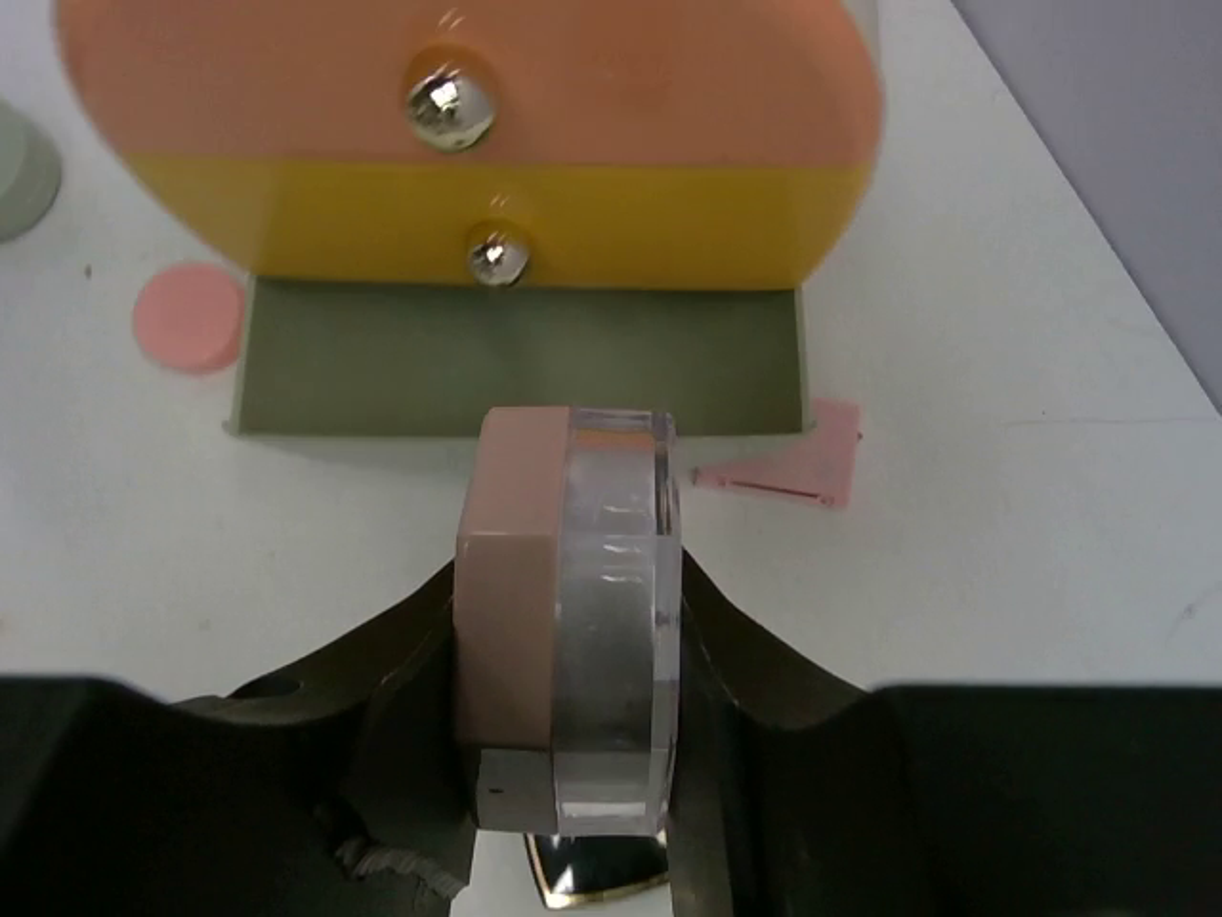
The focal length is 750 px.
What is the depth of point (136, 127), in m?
0.20
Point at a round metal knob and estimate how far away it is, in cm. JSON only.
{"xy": [451, 113], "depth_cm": 16.8}
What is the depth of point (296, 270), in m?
0.28
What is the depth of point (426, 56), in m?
0.17
